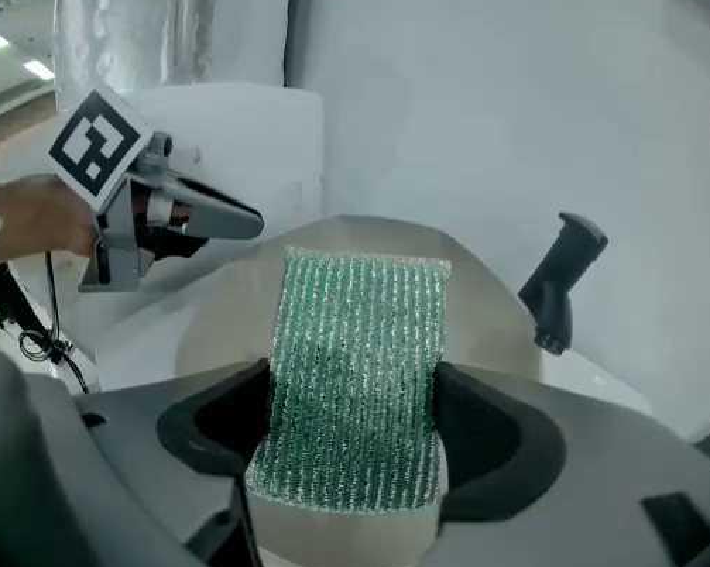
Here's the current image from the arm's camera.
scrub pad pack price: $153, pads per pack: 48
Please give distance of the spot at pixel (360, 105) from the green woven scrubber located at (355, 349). roughly 37.7 cm
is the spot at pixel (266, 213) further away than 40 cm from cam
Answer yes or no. no
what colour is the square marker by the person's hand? black and white
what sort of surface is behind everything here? it's a plain, pale whitish-grey surface.
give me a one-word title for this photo gripper
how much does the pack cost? the pack costs $153.
